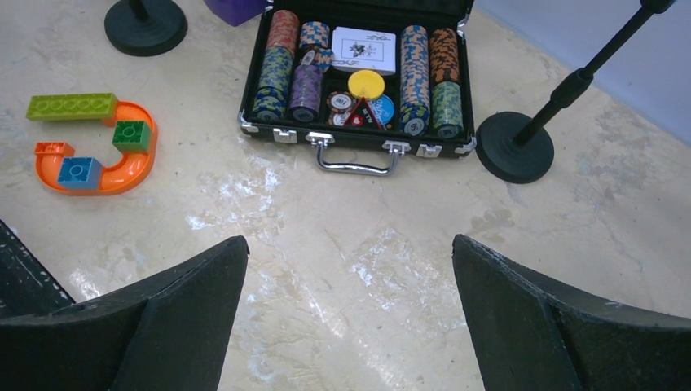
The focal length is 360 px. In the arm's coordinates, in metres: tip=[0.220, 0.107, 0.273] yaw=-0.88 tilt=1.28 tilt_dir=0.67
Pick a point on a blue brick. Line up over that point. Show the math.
Blue brick: at (80, 170)
Where the gripper would land: (331, 333)
Offset right in the picture: about -0.288 m
Offset up in the picture: about 0.163 m
Picture right, in the arm's axes = (cos(yaw), sin(yaw)) = (cos(-0.88), sin(-0.88)) = (0.637, -0.771)
Picture up, in the arm's axes = (-sin(yaw), cos(yaw)) = (0.771, 0.637)
Move = offset right * picture right + offset up * picture up = -0.288 * (0.637, -0.771) + 0.163 * (0.771, 0.637) = (-0.058, 0.326) m
New position = tip + move = (0.220, 0.107) + (-0.058, 0.326) = (0.162, 0.433) m
Distance to move = sqrt((-0.058)^2 + 0.326^2) = 0.331 m
Lined up before the move (within 0.02 m)? 0.331 >= 0.02, so no
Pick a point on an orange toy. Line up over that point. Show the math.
Orange toy: at (118, 178)
Where the gripper would land: (331, 333)
Offset right in the picture: about -0.255 m
Offset up in the picture: about 0.164 m
Picture right, in the arm's axes = (cos(yaw), sin(yaw)) = (cos(-0.88), sin(-0.88)) = (0.637, -0.771)
Picture up, in the arm's axes = (-sin(yaw), cos(yaw)) = (0.771, 0.637)
Move = offset right * picture right + offset up * picture up = -0.255 * (0.637, -0.771) + 0.164 * (0.771, 0.637) = (-0.036, 0.301) m
New position = tip + move = (0.220, 0.107) + (-0.036, 0.301) = (0.184, 0.408) m
Distance to move = sqrt((-0.036)^2 + 0.301^2) = 0.303 m
Lined up before the move (within 0.02 m)? 0.303 >= 0.02, so no
